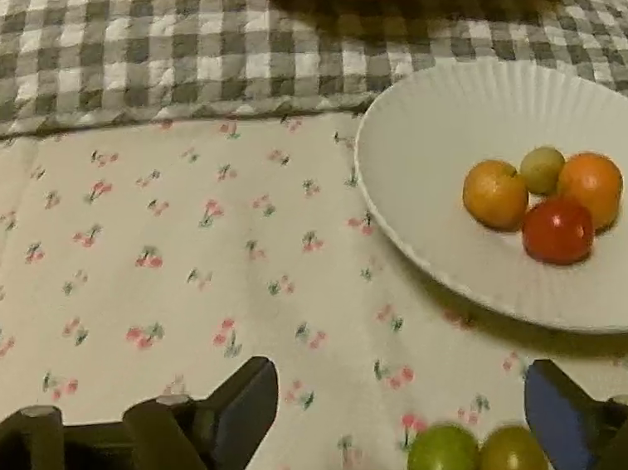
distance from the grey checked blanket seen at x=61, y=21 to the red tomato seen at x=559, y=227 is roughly 33.3cm
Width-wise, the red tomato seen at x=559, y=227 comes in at 3.7cm.
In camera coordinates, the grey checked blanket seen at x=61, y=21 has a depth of 34.6cm.
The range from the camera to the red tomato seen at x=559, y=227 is 30.1cm.
